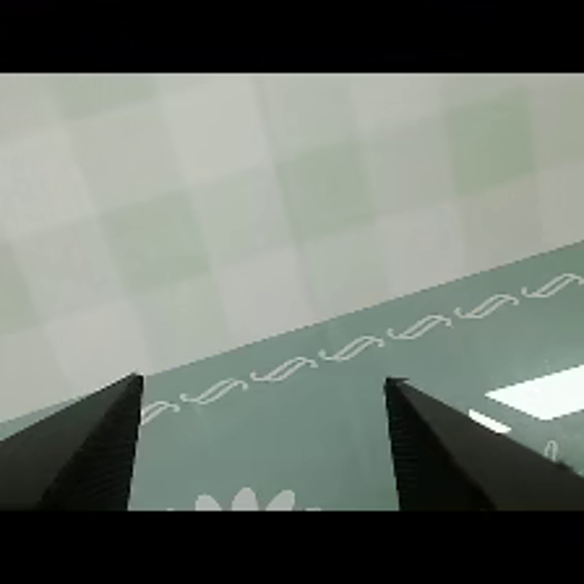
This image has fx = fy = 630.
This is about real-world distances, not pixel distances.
straight-line distance the spot at (63, 454) to the spot at (431, 405): 58 mm
lens-to-spot at (121, 209) distance: 272 mm
deeper of the spot at (353, 350) and the spot at (431, 405): The spot at (353, 350)
the spot at (491, 321) depth from viewpoint: 315 mm
